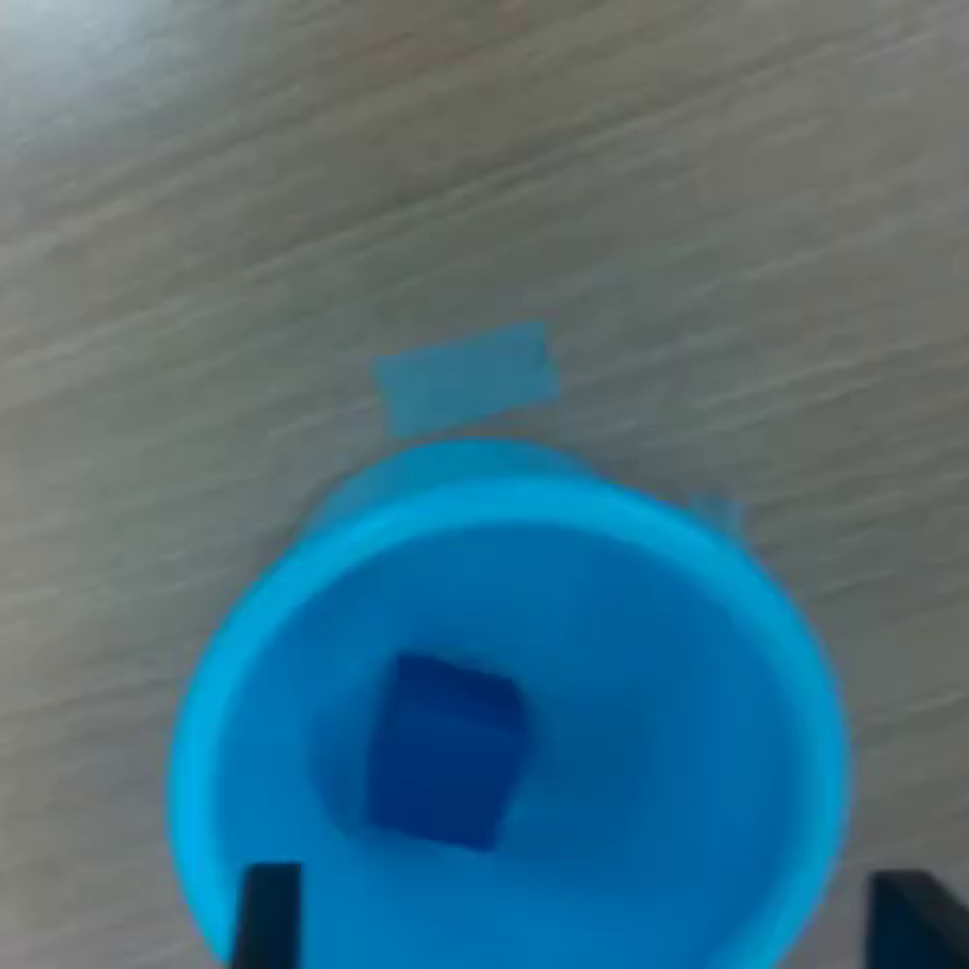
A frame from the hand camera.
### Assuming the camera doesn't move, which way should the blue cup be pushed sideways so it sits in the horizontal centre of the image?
left

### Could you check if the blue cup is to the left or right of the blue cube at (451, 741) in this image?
right

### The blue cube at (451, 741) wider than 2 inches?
No.

